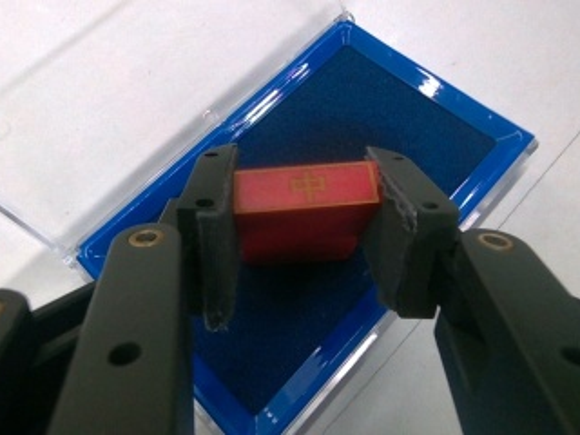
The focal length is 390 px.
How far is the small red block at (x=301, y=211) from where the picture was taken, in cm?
Its depth is about 9.6 cm.
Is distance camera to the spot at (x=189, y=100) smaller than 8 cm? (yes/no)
No
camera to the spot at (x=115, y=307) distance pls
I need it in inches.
Around 2.3 in.
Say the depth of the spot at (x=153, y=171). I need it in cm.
Approximately 15.1 cm.
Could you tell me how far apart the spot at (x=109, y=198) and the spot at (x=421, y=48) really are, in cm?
Just about 14.1 cm.
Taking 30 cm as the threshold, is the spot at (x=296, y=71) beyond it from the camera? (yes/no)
No
